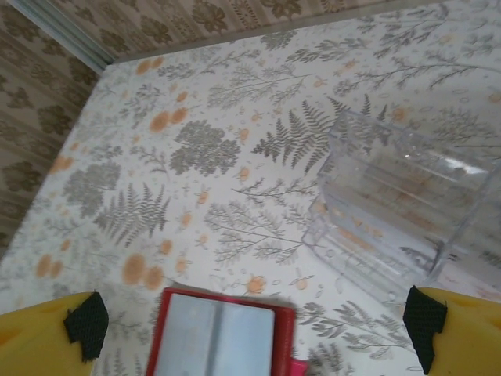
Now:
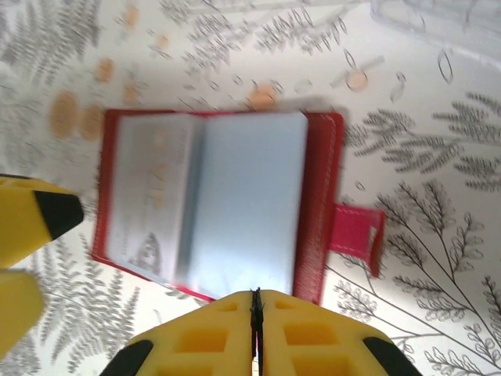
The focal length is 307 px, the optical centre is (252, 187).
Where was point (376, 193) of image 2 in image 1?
[308, 346]
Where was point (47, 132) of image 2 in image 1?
[120, 279]
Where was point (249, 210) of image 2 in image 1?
[244, 350]
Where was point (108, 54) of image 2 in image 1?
[169, 237]
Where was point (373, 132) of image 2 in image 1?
[308, 313]
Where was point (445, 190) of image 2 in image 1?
[339, 349]
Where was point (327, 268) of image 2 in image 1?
out of view
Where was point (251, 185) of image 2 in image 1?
[246, 336]
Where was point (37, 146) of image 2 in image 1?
[111, 286]
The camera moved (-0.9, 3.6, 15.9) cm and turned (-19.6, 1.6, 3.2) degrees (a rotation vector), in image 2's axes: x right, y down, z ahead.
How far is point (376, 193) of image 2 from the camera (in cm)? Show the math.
In image 1: (308, 346)
Lens distortion: small
Without the rotation = (308, 346) rotated by (19.6, -1.6, -3.2) degrees = (299, 226)
Disparity in x = 299 - 376 = -77 px
Pixels from centre = 299 - 252 = 47 px
Depth = (focal length * move right - pixels from centre * move ahead) / disparity = (307 * (-0.9) - 47 * 15.9) / (-77) = (-276.3 - 747.3) / (-77) = -1023.6 / (-77) = 13.3 cm
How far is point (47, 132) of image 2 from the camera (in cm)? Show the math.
In image 1: (120, 279)
Lens distortion: small
Without the rotation = (120, 279) rotated by (19.6, -1.6, -3.2) degrees = (118, 179)
Disparity in x = 118 - 47 = 71 px
Pixels from centre = 118 - 252 = -134 px
Depth = (focal length * move right - pixels from centre * move ahead) / disparity = (307 * (-0.9) - (-134) * 15.9) / 71 = (-276.3 - (-2130.6)) / 71 = 1854.3 / 71 = 26.1 cm
